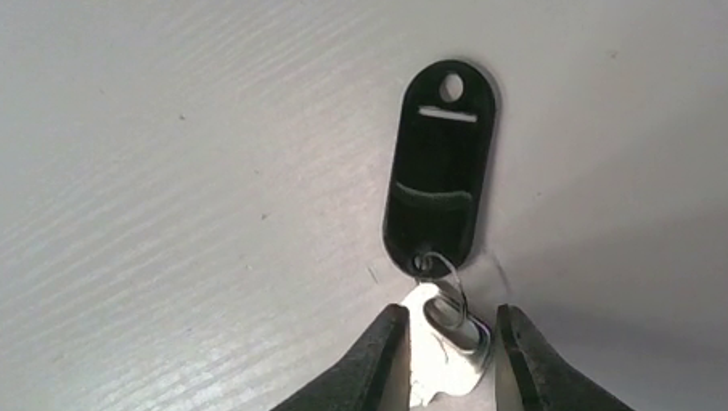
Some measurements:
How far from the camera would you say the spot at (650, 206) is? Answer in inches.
Close to 5.2 inches.
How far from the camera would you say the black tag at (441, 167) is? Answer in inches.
Close to 6.0 inches.
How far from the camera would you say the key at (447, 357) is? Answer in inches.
Close to 6.1 inches.
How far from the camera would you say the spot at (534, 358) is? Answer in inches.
Close to 4.1 inches.
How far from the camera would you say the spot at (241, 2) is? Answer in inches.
Close to 7.2 inches.
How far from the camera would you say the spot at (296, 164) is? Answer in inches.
Close to 6.9 inches.
